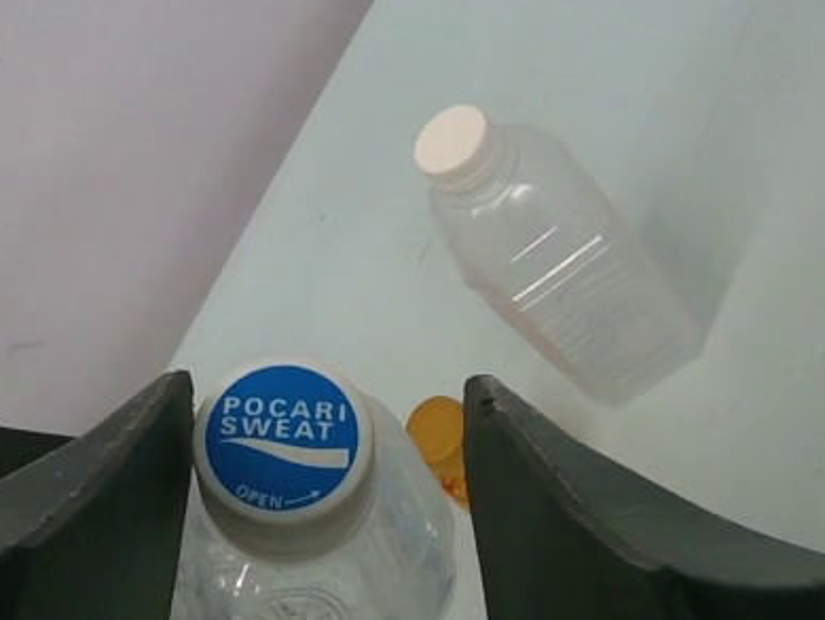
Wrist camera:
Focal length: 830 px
Q: If the photo were rotated 90 degrees clockwise, would the large bottle at column 316, row 568 appear above or below the white cap at column 457, row 151?
A: above
Q: To separate the white cap at column 457, row 151 from the large bottle at column 316, row 568 by inserting the gripper between them, on which side of the large bottle at column 316, row 568 does it enter in the image, left or right?
A: right
Q: Would the large bottle at column 316, row 568 need a longer hook than the white cap at column 457, row 151 to pull it in to the camera?
A: no
